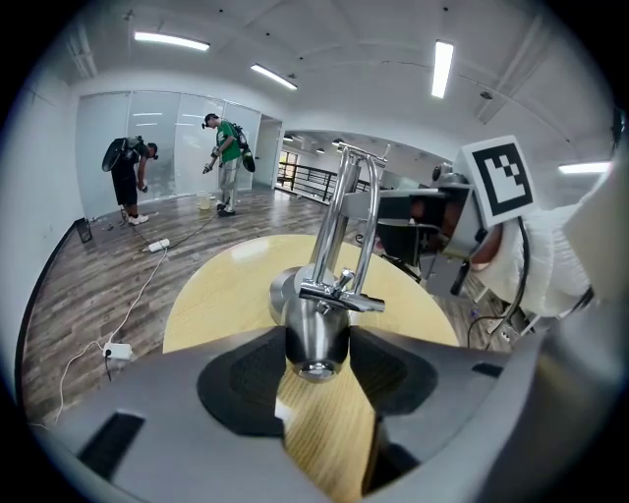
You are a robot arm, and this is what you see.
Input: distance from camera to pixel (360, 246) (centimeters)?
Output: Looks like 249.3 cm.
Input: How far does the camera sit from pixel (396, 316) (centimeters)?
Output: That's 30.7 cm.
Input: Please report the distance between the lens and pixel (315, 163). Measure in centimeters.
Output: Roughly 509.1 cm from the viewpoint.
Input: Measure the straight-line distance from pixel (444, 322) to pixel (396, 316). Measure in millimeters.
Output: About 168 mm, straight-line.
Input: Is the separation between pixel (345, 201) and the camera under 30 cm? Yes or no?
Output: yes
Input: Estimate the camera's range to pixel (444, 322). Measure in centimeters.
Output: Looks like 30.8 cm.
